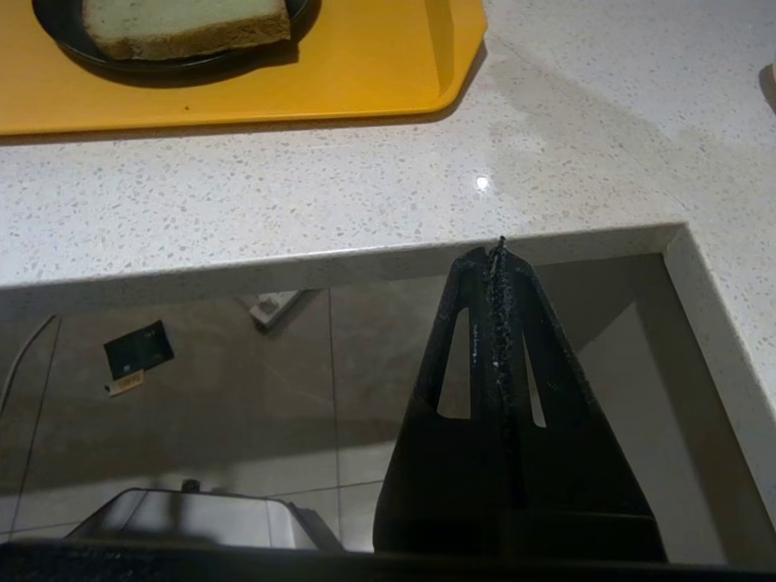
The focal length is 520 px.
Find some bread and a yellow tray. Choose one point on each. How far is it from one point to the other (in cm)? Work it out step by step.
Bread: pixel (141, 29), depth ≈ 33.7 cm
Yellow tray: pixel (389, 49), depth ≈ 39.2 cm
Difference in the image plane ≈ 15.7 cm
Depth difference = 39.2 - 33.7 = 5.5 cm
Total distance = sqrt(difference in the image plane^2 + depth difference^2) = sqrt(15.7^2 + 5.5^2) = 16.6 cm
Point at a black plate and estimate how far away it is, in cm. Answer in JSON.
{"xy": [79, 45], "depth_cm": 35.1}
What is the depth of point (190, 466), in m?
0.973
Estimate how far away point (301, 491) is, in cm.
96.1
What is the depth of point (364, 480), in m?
0.978
